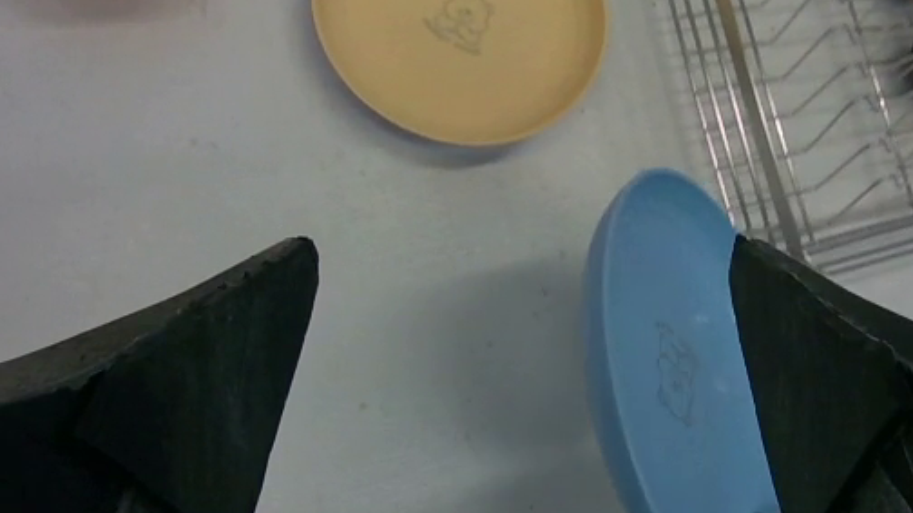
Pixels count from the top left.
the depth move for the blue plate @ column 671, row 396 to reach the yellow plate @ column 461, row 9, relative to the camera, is farther
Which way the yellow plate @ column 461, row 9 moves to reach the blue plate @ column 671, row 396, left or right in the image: right.
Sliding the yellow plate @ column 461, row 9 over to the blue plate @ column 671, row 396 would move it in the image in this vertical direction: down.
